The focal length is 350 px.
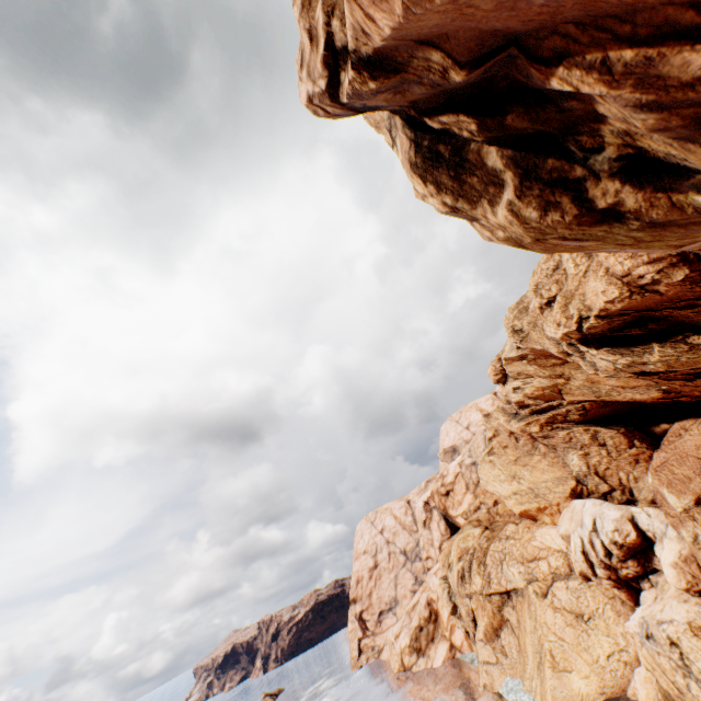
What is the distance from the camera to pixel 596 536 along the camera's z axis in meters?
35.8

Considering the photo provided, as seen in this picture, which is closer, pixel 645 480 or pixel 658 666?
pixel 658 666

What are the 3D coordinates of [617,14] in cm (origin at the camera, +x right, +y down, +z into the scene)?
(269, -338, 353)

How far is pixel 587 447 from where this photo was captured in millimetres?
38469

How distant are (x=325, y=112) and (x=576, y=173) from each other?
554 centimetres

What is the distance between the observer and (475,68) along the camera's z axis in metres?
4.88

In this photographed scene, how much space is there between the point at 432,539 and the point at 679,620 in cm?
5553

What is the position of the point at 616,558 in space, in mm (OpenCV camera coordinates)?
(26145, 20430, 34500)

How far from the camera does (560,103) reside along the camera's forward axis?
5.36 m

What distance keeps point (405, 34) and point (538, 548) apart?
5699cm

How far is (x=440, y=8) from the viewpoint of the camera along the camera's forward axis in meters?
3.54

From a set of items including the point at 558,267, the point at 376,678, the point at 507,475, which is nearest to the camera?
the point at 558,267

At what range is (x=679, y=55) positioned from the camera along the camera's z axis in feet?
11.5

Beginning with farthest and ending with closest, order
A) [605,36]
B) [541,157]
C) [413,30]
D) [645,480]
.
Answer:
1. [645,480]
2. [541,157]
3. [413,30]
4. [605,36]

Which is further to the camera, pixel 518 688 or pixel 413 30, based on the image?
pixel 518 688

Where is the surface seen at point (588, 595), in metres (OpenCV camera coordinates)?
(26.19, 26.91, 38.53)

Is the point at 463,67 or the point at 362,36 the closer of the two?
the point at 463,67

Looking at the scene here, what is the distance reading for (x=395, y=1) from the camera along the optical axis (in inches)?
148

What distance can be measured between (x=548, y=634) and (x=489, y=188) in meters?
49.3

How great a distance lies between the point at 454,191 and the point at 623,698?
46650mm

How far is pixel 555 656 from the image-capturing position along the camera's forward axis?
36250 mm

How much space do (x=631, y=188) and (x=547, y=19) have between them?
3.52 meters

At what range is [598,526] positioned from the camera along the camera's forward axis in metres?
35.6
